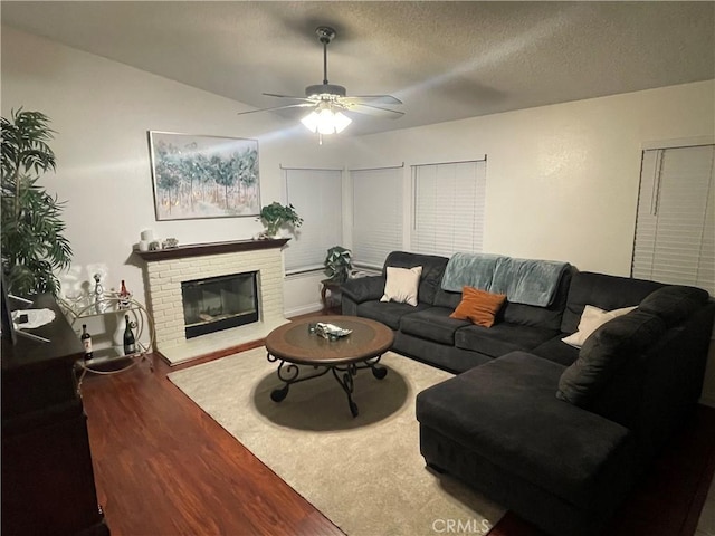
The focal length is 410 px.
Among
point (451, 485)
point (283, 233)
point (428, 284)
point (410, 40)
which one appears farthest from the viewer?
point (283, 233)

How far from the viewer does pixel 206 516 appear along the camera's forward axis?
2105 mm

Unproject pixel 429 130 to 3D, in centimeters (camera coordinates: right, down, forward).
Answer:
(84, -160, 477)

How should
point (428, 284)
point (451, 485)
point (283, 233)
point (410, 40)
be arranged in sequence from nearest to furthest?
point (451, 485)
point (410, 40)
point (428, 284)
point (283, 233)

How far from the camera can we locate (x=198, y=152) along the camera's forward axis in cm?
441

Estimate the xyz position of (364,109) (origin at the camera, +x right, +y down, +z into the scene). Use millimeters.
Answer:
(53, -1148, 2980)

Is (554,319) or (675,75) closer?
(675,75)

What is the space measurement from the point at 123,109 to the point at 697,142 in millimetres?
4803

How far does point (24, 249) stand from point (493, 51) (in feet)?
11.9

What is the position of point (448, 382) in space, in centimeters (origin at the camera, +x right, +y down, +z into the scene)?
(55, 69, 248)

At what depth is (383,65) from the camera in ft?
10.6

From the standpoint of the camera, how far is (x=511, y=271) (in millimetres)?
3908

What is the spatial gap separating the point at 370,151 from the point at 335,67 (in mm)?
2156

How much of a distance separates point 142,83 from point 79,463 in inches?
140

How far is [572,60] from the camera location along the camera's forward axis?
9.37 feet

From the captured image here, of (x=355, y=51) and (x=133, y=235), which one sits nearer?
(x=355, y=51)

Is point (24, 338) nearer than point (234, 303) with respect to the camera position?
Yes

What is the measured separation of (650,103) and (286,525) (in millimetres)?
3837

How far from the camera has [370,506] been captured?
215cm

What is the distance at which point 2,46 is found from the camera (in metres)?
3.27

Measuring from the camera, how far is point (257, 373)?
3742mm

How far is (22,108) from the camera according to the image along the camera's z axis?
3363 millimetres

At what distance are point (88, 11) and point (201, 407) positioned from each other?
2.96 metres
